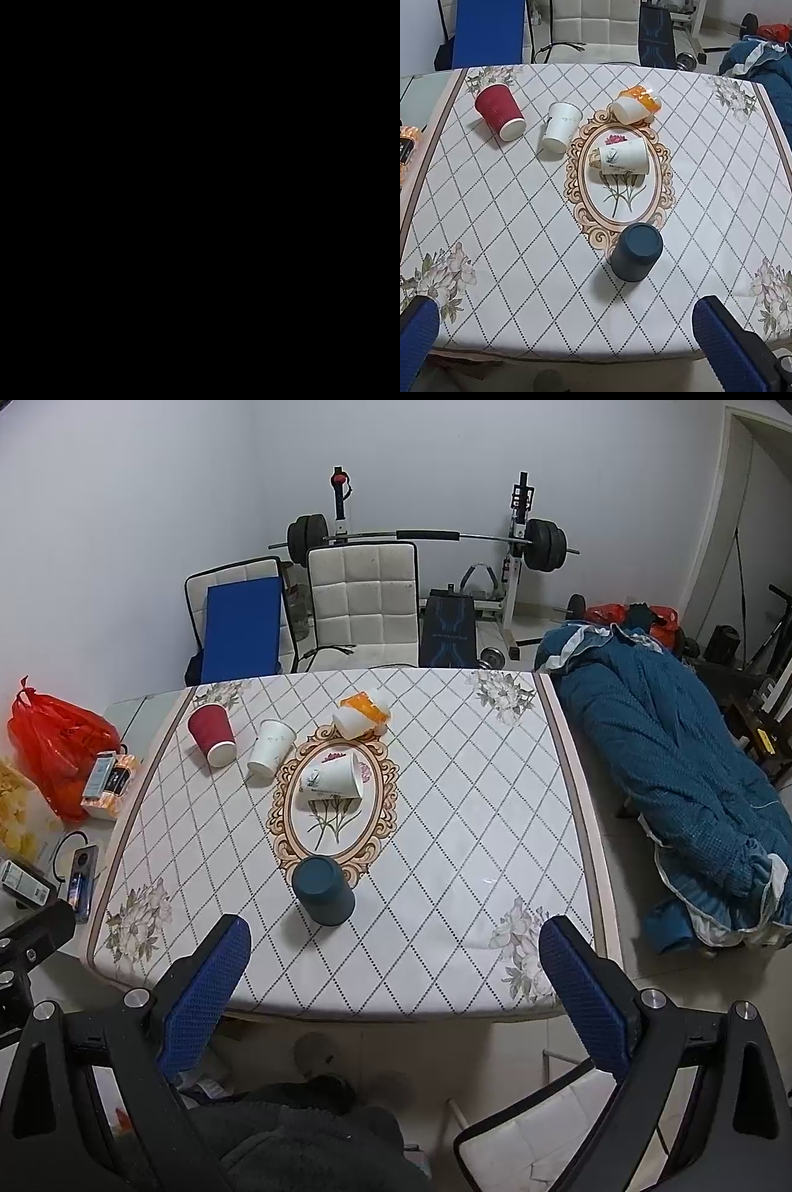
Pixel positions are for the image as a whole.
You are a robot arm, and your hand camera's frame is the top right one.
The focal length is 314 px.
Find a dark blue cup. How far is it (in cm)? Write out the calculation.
Pixel: (636, 251)
Edge pixels: (617, 240), (655, 265)
Size in pixels = √((655 − 617)² + (265 − 240)²) = 45 px
Actual size ≈ 6.5 cm
Distance from the camera = focal length × actual size ÷ size in pixels = 314 × 6.5 ÷ 45 = 45.4 cm
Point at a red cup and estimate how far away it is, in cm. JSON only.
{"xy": [499, 111], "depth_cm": 61.1}
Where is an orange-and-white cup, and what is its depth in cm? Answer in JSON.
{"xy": [636, 103], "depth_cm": 61.4}
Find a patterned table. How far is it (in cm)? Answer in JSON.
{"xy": [511, 258], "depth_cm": 53.0}
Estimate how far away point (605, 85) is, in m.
0.730
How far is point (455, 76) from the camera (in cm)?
77.5
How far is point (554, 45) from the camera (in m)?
1.304
